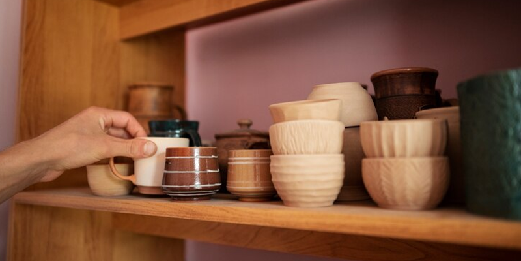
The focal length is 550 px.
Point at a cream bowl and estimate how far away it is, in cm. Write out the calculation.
Pixel: (404, 138)
Opposite edges: (360, 139), (446, 136)
Size in the image = sqrt((446 - 360)^2 + (139 - 136)^2) = 86 px
Physical size: about 10.4 cm
Depth = focal length * physical size / size in the image = 550 * 10.4 / 86 = 66.5 cm
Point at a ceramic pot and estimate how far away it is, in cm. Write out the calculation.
Pixel: (450, 149)
Opposite edges: (443, 107), (461, 202)
Size in the image = sqrt((461 - 443)^2 + (202 - 107)^2) = 97 px
Physical size: about 12.5 cm
Depth = focal length * physical size / size in the image = 550 * 12.5 / 97 = 70.9 cm
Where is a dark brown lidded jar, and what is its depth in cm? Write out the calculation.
Pixel: (238, 143)
Opposite edges: (219, 162), (255, 130)
Size in the image = sqrt((255 - 219)^2 + (162 - 130)^2) = 48 px
Physical size: about 8.4 cm
Depth = focal length * physical size / size in the image = 550 * 8.4 / 48 = 96.2 cm
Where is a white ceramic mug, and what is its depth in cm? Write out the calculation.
Pixel: (151, 166)
Opposite edges: (134, 184), (178, 138)
Size in the image = sqrt((178 - 134)^2 + (184 - 138)^2) = 64 px
Physical size: about 10.3 cm
Depth = focal length * physical size / size in the image = 550 * 10.3 / 64 = 88.5 cm
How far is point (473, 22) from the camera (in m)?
0.98
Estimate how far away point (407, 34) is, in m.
1.05
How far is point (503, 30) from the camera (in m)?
0.94
